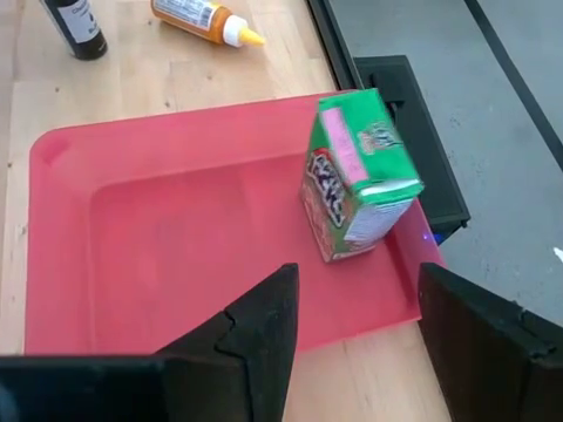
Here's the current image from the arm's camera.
If the green packet @ (361, 186) had been mistakenly moved to exactly where the small bottle @ (203, 24) is, which way would it need to go back in the image, left or right?
right
In standard image coordinates, is the x value of the pink tray @ (169, 222) greater than half the image width?
no
Using a heat-style depth colormap where near is light and far is dark, would the green packet @ (361, 186) or the small bottle @ (203, 24) be the darker patch? Answer the green packet @ (361, 186) or the small bottle @ (203, 24).
the small bottle
From the viewpoint of someone looking back toward the camera, is the small bottle @ (203, 24) right of the green packet @ (361, 186)?
yes
Would the small bottle @ (203, 24) need a longer hook than the green packet @ (361, 186) to pull it in to the camera?
yes
